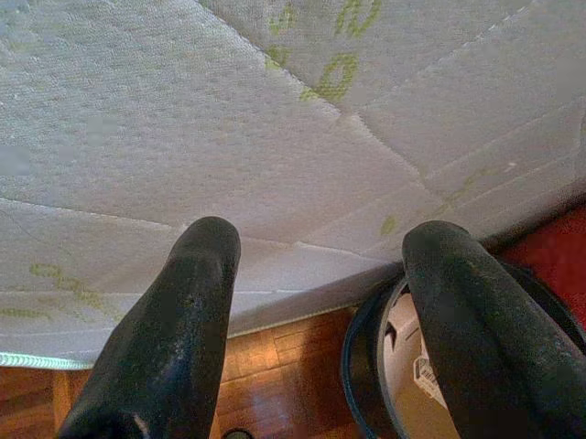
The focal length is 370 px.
For this photo, is point (548, 187) or point (342, 167) closer to the camera?
point (342, 167)
depth from camera for point (74, 315)
28.4 cm
Measure how much further back point (252, 132) is relative to point (410, 33).
2.1 cm
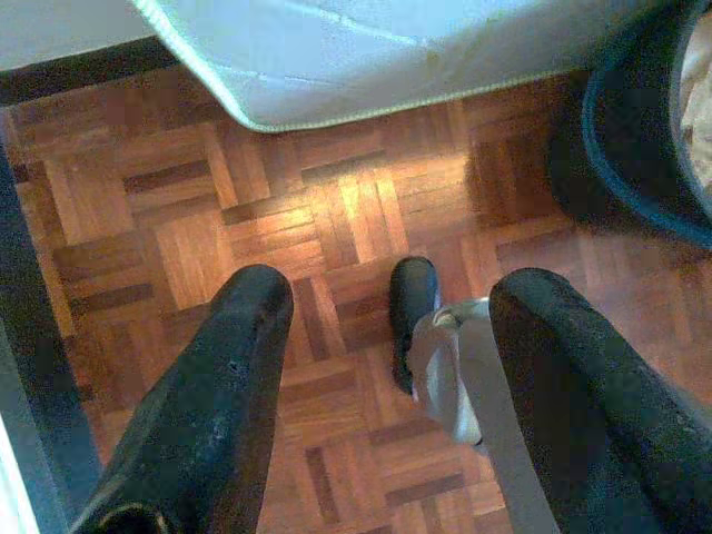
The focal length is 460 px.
depth from camera for the floor at (168, 213)
63.3 cm
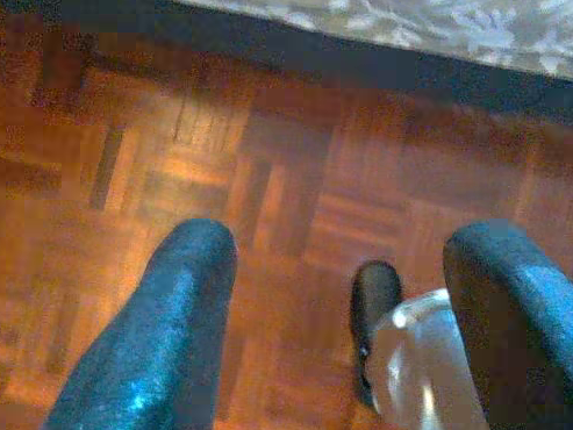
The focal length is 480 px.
depth from camera for the parquet floor at (106, 171)
73.0 cm
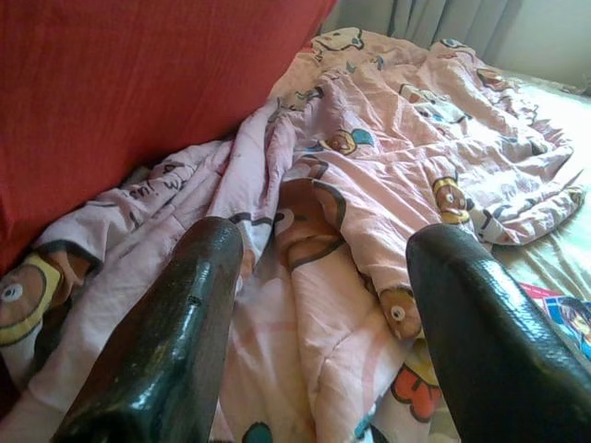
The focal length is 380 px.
depth from camera for point (120, 98)
26.1 cm
